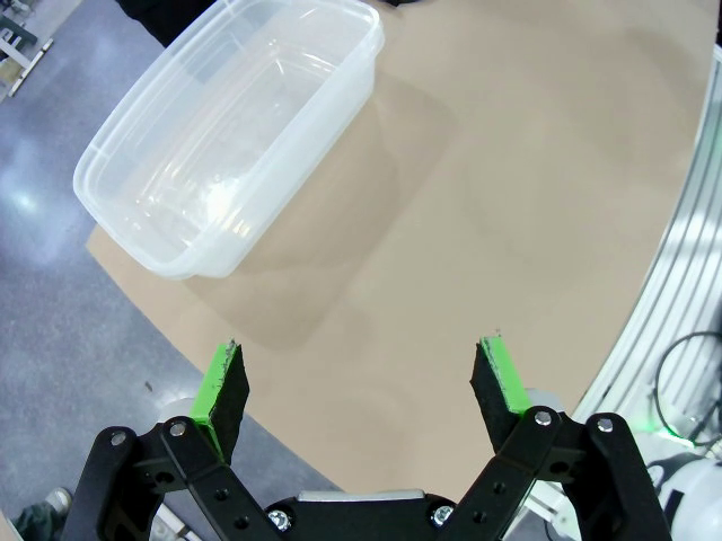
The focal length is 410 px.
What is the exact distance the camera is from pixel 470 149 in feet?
1.41

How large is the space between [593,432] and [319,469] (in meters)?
0.35

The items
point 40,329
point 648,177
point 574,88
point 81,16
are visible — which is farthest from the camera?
point 81,16

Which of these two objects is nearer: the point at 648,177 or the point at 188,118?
the point at 648,177

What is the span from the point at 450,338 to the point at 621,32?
1.705ft

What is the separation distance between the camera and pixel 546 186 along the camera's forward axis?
16.14 inches

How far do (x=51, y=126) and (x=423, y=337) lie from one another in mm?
2420

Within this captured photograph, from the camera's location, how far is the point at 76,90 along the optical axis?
1751 millimetres

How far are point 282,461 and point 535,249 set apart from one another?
112.4cm

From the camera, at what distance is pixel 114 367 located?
1.38 m

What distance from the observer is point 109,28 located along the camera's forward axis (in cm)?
182.8

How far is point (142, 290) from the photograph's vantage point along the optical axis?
446 mm

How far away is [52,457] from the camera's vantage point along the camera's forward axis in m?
1.34

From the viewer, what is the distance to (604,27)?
1.452 feet

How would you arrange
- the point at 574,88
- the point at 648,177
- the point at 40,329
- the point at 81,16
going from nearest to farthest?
1. the point at 648,177
2. the point at 574,88
3. the point at 40,329
4. the point at 81,16

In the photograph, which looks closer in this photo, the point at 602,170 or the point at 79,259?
the point at 602,170

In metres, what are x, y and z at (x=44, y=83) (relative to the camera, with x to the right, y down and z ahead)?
(-2.025, -1.238, 1.835)

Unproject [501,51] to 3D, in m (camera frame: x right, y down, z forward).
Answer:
(0.182, -0.292, 0.451)

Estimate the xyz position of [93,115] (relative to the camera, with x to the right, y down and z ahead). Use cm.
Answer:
(-137.9, -83.3, 167.4)

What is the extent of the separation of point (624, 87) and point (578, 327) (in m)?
0.33

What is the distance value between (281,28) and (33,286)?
73.19 inches

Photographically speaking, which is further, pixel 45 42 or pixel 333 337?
pixel 45 42

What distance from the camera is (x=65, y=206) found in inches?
62.14
